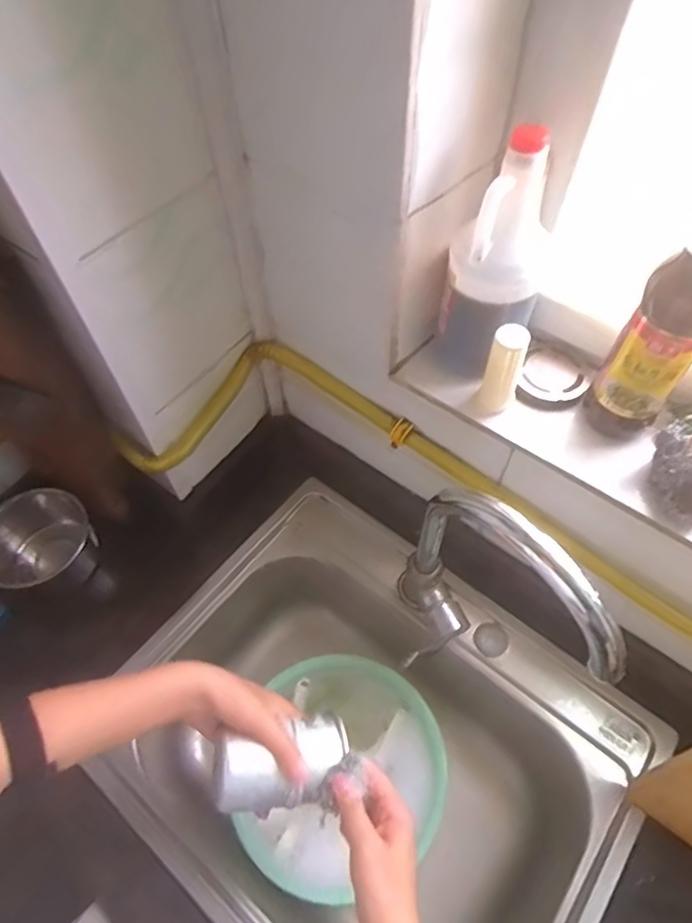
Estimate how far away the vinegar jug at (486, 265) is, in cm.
50.5
